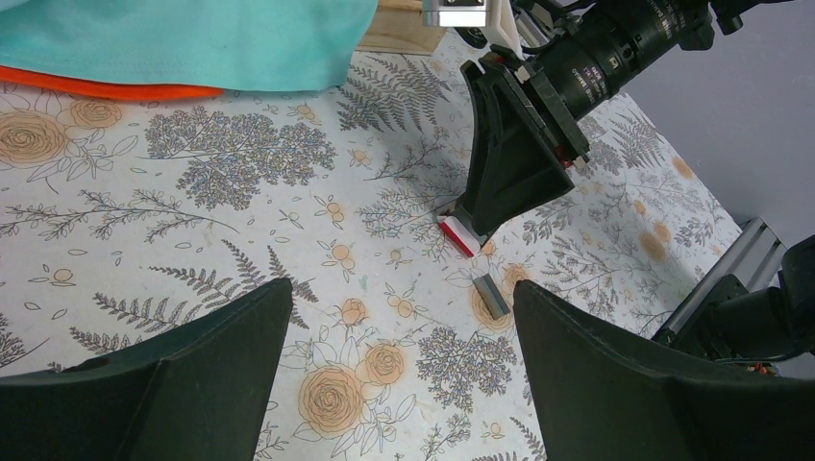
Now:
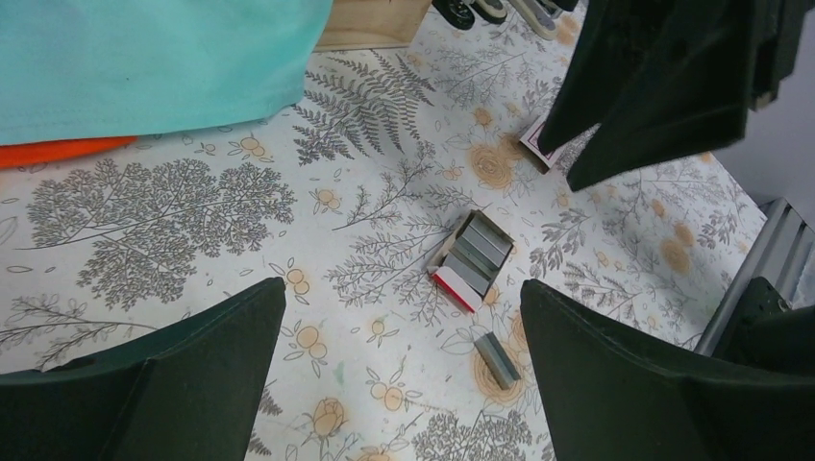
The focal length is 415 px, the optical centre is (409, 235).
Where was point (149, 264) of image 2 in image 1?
[226, 182]
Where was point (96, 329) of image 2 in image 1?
[188, 219]
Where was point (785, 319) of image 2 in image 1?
[746, 302]
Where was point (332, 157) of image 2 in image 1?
[366, 128]
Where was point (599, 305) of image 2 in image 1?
[581, 273]
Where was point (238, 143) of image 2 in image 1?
[295, 108]
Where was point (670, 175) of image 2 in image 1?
[653, 183]
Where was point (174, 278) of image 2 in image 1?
[244, 194]
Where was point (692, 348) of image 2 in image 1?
[663, 321]
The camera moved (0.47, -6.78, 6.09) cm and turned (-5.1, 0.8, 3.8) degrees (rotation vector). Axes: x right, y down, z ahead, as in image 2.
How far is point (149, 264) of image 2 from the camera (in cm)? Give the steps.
Match in image 1: (226, 182)
Lens distortion: small
With the camera's turn undone = (226, 182) rotated by (5.1, -0.8, -3.8) degrees = (212, 156)
Disparity in y = 156 − 264 = -108 px
Pixels from centre = 156 − 235 = -79 px
Depth = (focal length × move down − pixels from centre × move ahead) ÷ disparity = (415 × (-6.78) − (-79) × 6.09) ÷ (-108) = (-2813.7 − (-481.11)) ÷ (-108) = -2332.59 ÷ (-108) = 21.6 cm
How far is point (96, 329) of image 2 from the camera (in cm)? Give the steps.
Match in image 1: (188, 219)
Lens distortion: small
With the camera's turn undone = (188, 219) rotated by (5.1, -0.8, -3.8) degrees = (177, 197)
Disparity in y = 197 − 329 = -132 px
Pixels from centre = 197 − 235 = -38 px
Depth = (focal length × move down − pixels from centre × move ahead) ÷ disparity = (415 × (-6.78) − (-38) × 6.09) ÷ (-132) = (-2813.7 − (-231.42)) ÷ (-132) = -2582.28 ÷ (-132) = 19.6 cm
